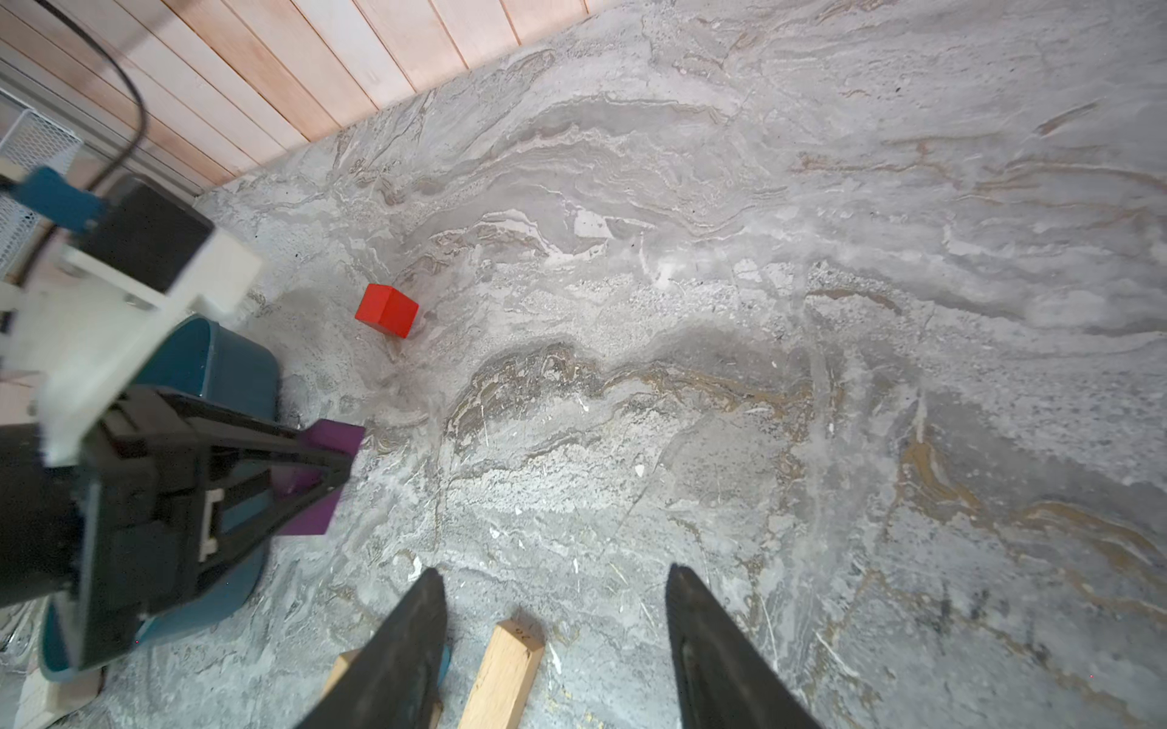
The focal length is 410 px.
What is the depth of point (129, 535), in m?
0.134
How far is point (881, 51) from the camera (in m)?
0.241
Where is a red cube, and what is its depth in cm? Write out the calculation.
Location: (386, 310)
Edges: (379, 330), (396, 290)
Size in the image = √((396 - 379)² + (330 - 290)²) = 43 px
Physical size ≈ 3.2 cm
Depth = focal length × physical size / size in the image = 410 × 3.2 / 43 = 30.5 cm
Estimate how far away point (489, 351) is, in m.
0.294
